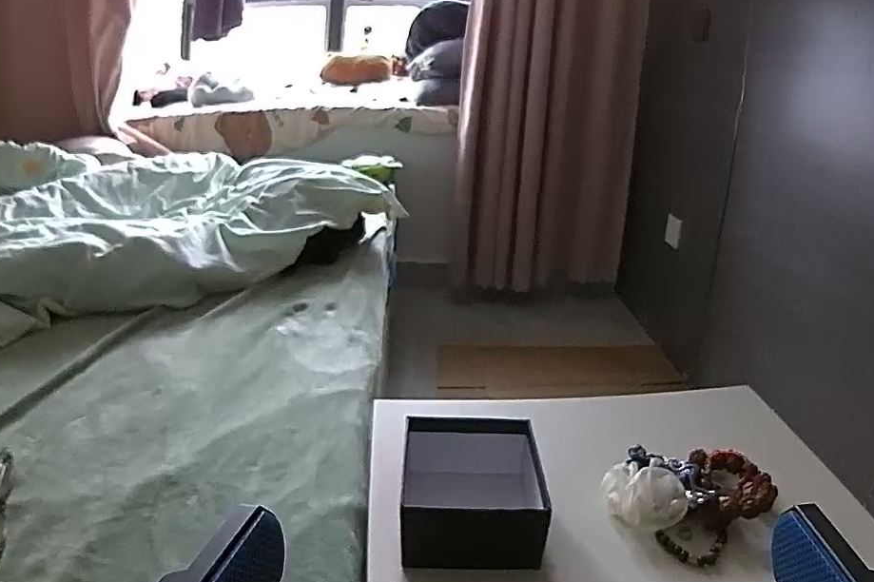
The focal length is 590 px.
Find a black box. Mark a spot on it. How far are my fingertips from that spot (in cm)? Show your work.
Where the fingertips would meet: at (522, 490), depth ≈ 13.1 cm
Black box: at (474, 484), depth ≈ 41.1 cm
Ahead = object depth - fingertip depth = 41.1 - 13.1 = 28.0 cm
Right of the fingertips ≈ -3.5 cm
Down from the fingertips ≈ 7.1 cm
Total distance = sqrt(ahead^2 + right^2 + down^2) = sqrt(28.0^2 + (-3.5)^2 + 7.1^2) = 29.1 cm
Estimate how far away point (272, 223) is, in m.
0.922
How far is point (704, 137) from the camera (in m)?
1.466
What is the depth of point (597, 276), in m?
2.072
